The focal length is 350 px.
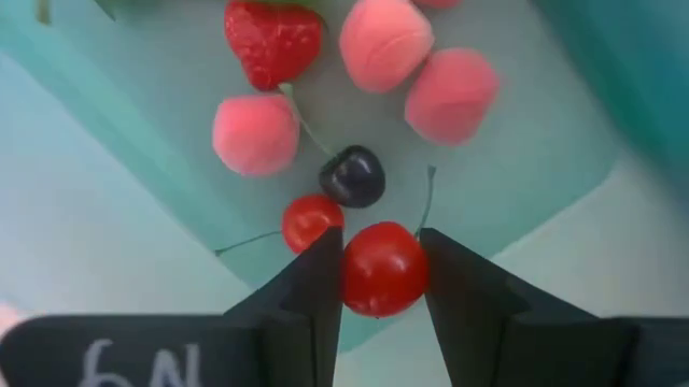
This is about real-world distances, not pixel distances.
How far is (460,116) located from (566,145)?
58 millimetres

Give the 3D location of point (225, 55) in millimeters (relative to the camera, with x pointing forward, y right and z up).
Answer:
(141, -49, 57)

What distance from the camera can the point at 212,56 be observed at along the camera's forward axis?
0.463ft

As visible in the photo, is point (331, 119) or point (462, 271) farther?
point (331, 119)

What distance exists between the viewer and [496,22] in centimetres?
13.4

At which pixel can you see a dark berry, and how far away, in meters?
[352,177], 0.134 meters

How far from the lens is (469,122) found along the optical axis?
126mm

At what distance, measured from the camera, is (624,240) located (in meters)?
0.159

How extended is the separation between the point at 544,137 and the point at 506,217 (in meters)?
0.038

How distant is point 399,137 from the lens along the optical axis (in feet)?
0.486

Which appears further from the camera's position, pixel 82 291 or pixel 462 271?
pixel 82 291

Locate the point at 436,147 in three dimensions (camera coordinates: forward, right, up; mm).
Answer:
(149, 39, 20)

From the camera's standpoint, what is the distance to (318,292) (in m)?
0.075

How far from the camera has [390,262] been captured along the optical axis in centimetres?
9.1

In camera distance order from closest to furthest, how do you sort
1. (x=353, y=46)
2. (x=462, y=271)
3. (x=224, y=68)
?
1. (x=462, y=271)
2. (x=353, y=46)
3. (x=224, y=68)

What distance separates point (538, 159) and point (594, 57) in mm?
43

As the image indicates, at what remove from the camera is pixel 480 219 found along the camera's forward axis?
158mm

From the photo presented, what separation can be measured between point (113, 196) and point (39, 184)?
0.113ft
